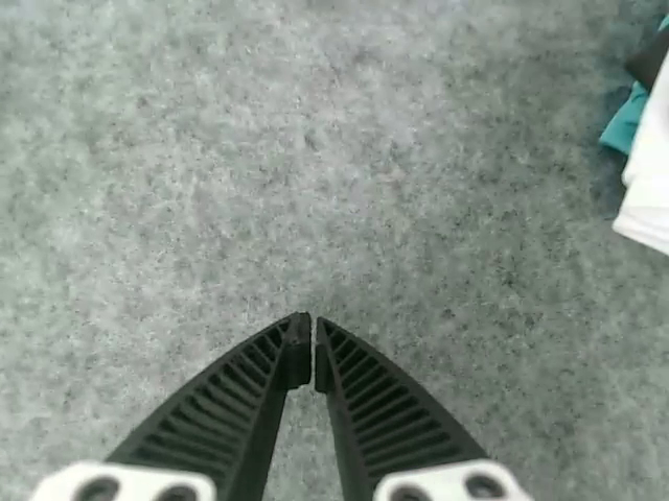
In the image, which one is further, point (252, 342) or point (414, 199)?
point (414, 199)

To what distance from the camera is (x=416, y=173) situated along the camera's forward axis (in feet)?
0.473

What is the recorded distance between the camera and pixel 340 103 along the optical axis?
0.482ft

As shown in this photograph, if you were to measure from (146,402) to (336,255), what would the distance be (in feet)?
0.229

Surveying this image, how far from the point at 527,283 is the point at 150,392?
0.379 ft

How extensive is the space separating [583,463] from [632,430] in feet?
0.057

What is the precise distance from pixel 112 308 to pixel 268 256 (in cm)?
4.8

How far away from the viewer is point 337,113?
5.77 inches

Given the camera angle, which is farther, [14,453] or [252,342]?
[14,453]

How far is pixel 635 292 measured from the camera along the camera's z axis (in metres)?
0.140

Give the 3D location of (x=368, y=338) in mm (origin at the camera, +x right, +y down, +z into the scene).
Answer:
(7, 26, 139)

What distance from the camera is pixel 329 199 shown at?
0.144m

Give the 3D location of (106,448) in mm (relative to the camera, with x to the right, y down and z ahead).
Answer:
(-69, 57, 136)

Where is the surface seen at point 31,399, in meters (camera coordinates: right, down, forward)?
(-0.092, 0.043, 0.138)

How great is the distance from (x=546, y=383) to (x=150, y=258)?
12.2 centimetres

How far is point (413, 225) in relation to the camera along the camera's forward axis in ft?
0.468

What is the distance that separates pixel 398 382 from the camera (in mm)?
102

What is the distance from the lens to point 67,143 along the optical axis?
0.146 m

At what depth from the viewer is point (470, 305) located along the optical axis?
0.458ft

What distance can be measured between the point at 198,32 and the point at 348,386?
0.392 feet
